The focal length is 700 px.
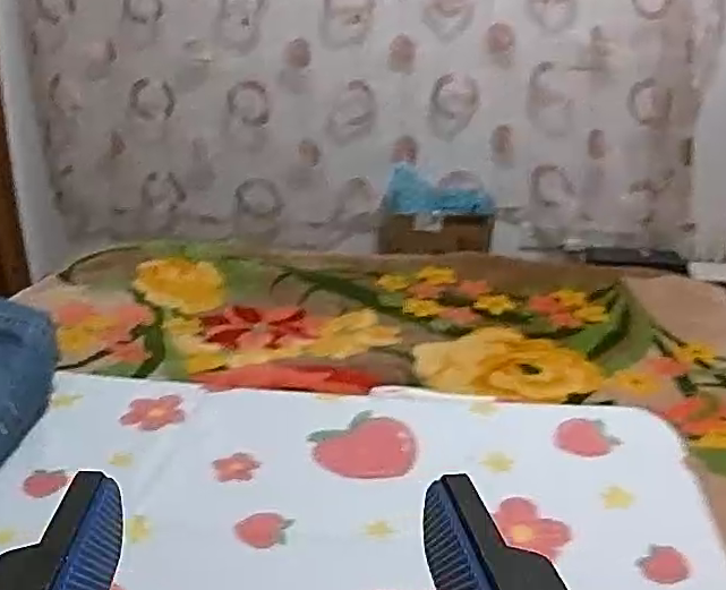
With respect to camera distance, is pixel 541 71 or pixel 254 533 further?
pixel 541 71

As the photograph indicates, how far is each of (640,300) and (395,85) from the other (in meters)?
1.035

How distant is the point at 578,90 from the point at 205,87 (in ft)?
3.725

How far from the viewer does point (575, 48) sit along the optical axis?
1.973 metres

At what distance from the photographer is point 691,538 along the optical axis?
15.19 inches

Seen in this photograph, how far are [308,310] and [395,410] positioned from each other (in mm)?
777

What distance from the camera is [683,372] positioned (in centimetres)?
113.2

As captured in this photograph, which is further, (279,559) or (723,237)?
(723,237)

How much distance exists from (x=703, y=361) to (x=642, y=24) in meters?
1.219

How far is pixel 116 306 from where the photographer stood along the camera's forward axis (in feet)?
4.170

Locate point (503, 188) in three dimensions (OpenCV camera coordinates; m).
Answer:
(0.438, -0.328, 2.145)

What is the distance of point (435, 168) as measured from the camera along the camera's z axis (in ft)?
7.044

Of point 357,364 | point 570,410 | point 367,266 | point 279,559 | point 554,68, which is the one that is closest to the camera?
point 279,559

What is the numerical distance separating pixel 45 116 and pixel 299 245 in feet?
3.122

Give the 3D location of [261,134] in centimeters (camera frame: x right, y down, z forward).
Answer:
(-30.6, -49.8, 212.2)

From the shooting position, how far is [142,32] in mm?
2008

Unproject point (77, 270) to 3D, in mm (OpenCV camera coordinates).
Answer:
(-605, -57, 1416)

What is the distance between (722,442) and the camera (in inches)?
37.20

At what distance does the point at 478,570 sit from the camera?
100mm

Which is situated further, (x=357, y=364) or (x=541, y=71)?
(x=541, y=71)

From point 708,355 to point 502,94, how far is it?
1135 mm

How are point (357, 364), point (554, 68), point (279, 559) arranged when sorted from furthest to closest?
1. point (554, 68)
2. point (357, 364)
3. point (279, 559)

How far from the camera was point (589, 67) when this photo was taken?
198.7 centimetres
